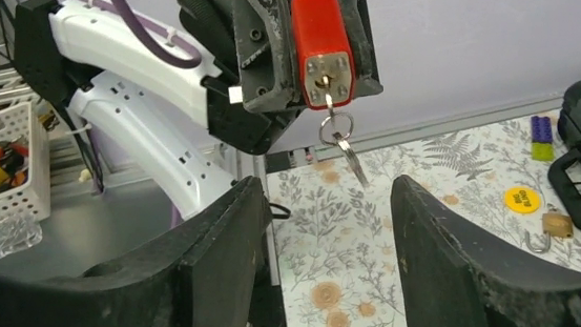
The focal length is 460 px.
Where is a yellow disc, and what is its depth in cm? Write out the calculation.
Location: (520, 199)
Endpoints: (505, 200), (540, 200)
Size in the image = 540 − 505 = 35 px
Actual size ≈ 4.9 cm
Depth = focal length × actual size / size in the image = 460 × 4.9 / 35 = 64.4 cm
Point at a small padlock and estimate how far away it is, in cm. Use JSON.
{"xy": [555, 222], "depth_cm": 61.8}
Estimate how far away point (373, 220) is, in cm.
67.5
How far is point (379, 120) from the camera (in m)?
0.90
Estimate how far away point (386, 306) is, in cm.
56.0
